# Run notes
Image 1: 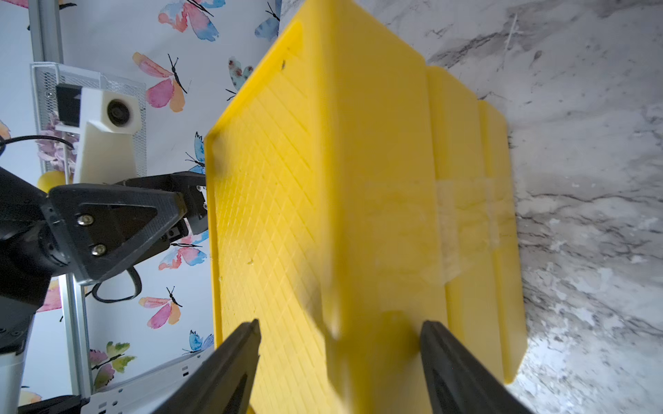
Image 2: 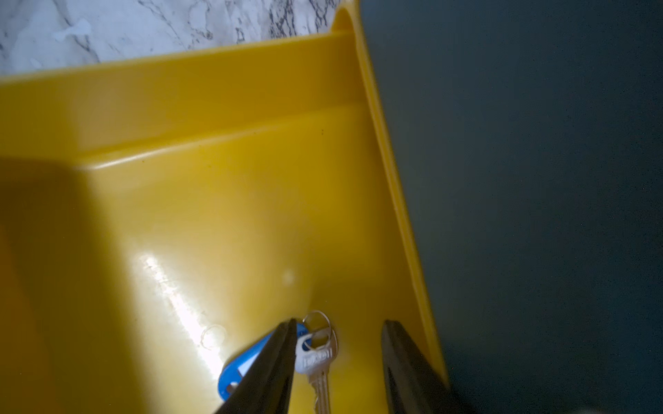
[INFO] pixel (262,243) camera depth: 0.124 m
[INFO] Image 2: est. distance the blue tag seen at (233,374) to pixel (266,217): 0.074 m
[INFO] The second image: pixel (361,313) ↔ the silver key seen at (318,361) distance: 0.033 m
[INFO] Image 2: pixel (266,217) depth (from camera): 0.124 m
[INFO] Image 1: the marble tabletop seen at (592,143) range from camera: 0.185 m
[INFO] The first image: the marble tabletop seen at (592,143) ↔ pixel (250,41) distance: 0.683 m
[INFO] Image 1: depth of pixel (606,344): 0.182 m
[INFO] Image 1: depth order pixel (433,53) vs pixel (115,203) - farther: pixel (433,53)
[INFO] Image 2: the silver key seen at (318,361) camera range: 0.122 m
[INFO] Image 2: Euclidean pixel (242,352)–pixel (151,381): 0.040 m
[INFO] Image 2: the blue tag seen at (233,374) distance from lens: 0.115 m
